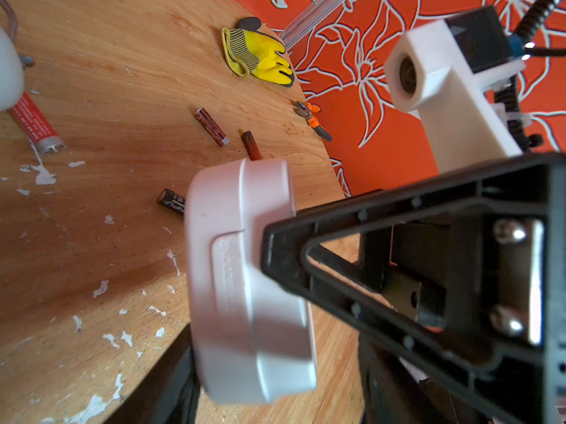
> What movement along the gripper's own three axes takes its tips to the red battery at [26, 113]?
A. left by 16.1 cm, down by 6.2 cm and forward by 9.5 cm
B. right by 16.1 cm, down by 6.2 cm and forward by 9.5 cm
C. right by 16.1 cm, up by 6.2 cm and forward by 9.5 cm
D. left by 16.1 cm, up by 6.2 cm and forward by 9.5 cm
D
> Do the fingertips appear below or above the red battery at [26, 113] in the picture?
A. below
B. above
A
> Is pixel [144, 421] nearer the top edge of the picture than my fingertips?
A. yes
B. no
B
